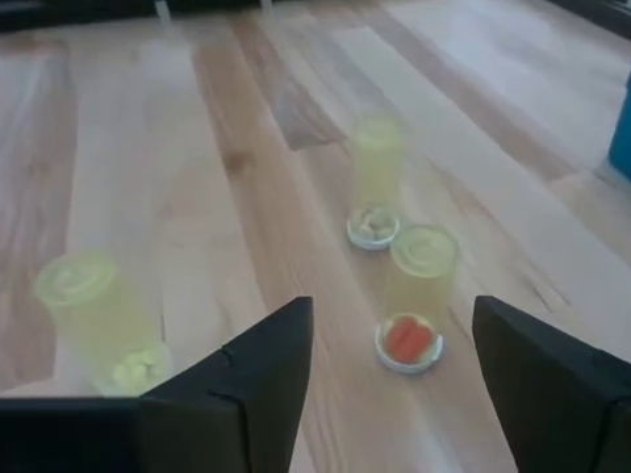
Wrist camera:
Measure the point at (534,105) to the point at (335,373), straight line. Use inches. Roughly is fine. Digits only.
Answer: 10
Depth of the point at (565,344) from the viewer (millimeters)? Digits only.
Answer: 73
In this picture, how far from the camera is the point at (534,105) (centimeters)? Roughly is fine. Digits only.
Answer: 31
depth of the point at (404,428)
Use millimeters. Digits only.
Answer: 155
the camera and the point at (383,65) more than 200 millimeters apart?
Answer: Yes.
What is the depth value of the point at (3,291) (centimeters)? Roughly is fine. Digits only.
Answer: 21
